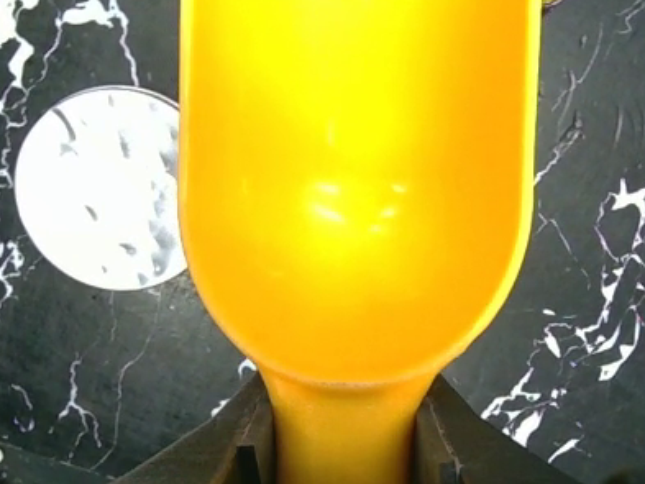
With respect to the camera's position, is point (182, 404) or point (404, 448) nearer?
point (404, 448)

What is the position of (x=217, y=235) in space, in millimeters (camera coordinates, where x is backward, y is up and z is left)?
(-119, 1, 17)

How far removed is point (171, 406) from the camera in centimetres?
32.3

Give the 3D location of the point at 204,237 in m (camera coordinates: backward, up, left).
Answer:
(-0.118, 0.001, 0.019)

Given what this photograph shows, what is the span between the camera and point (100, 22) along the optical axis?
0.29 m

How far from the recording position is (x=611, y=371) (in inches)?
13.25

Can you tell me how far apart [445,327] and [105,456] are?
25.9 cm

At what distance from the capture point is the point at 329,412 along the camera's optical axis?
110mm

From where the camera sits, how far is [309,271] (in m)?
0.12

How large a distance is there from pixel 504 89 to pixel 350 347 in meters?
0.05

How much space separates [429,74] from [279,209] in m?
0.03

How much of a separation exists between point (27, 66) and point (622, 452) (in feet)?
1.07

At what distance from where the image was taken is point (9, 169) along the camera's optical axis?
30.0 cm

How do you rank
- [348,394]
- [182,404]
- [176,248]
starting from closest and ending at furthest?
1. [348,394]
2. [176,248]
3. [182,404]

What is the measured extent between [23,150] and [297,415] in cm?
22.1

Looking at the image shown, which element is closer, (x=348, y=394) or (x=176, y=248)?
(x=348, y=394)

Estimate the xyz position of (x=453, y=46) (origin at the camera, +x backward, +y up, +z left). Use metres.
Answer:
(-0.119, 0.032, -0.022)

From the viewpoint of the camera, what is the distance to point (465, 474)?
0.270ft

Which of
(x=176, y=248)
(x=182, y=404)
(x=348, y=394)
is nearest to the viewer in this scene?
(x=348, y=394)

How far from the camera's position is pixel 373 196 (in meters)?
0.12

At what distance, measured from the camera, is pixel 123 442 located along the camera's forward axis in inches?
12.76

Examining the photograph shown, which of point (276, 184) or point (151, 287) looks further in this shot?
point (151, 287)

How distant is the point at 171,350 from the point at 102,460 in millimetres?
62
